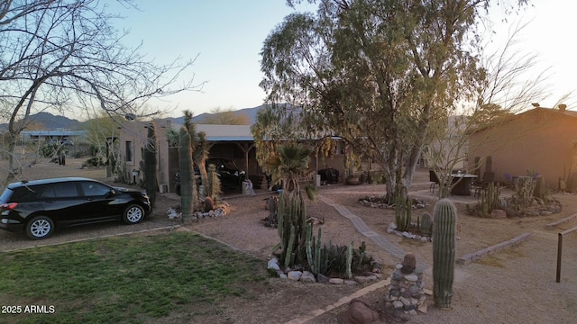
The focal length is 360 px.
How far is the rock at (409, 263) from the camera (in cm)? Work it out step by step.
Endpoints: (408, 253), (408, 274)
Physical size: about 29.9 cm
Apparent size = 274 - 253 = 21 px
Distance = focal length * physical size / apparent size = 360 * 29.9 / 21 = 512.6 cm
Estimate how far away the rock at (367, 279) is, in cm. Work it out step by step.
Endpoints: (354, 279), (377, 278)
Physical size: about 39.5 cm
Apparent size = sqrt((377 - 354)^2 + (279 - 278)^2) = 23 px
Distance = focal length * physical size / apparent size = 360 * 39.5 / 23 = 618.3 cm
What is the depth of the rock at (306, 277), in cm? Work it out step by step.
Endpoints: (299, 280), (316, 280)
Physical size: about 28.8 cm
Apparent size = 316 - 299 = 17 px
Distance = focal length * physical size / apparent size = 360 * 28.8 / 17 = 609.9 cm
